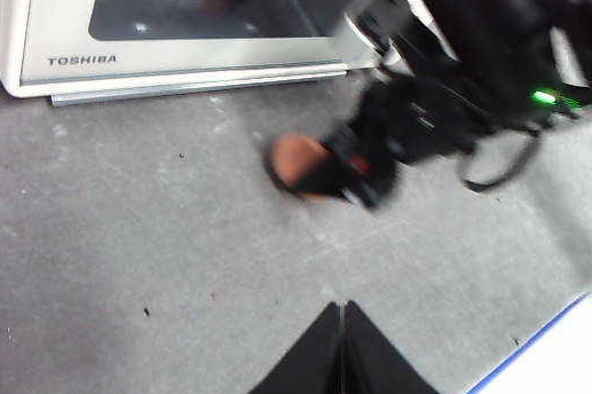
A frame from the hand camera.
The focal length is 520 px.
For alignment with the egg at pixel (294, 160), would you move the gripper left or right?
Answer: left
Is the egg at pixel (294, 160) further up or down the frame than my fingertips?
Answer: In the frame, the egg at pixel (294, 160) appears further up.
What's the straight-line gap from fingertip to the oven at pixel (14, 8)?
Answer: I'd put it at 249 millimeters.
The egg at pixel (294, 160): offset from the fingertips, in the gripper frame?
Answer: Move the gripper 39 millimeters to the left, 51 millimeters down and 289 millimeters forward.
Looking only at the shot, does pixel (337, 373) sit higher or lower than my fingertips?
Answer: Pixel (337, 373) is lower in the shot.
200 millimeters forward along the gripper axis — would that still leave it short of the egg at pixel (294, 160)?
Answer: yes
